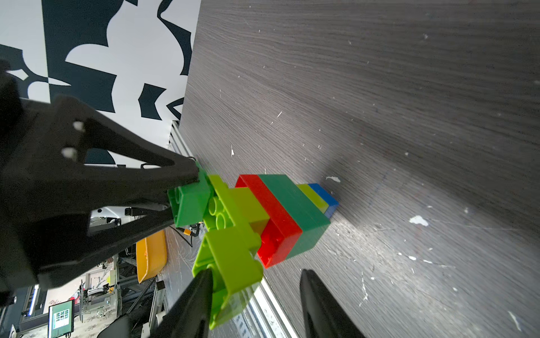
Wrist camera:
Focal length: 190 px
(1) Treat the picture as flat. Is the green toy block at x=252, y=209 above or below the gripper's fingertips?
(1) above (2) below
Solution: (1)
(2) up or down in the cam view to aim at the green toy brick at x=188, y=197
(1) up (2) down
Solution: (1)
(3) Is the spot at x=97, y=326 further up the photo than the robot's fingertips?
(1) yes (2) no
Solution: (2)
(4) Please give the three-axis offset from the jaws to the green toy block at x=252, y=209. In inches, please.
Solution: 0.3 inches to the left / 0.4 inches up / 1.6 inches forward
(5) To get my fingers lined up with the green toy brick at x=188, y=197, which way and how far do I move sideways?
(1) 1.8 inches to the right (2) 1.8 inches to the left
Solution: (2)
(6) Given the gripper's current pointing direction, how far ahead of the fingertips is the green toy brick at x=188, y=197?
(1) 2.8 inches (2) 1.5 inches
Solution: (2)
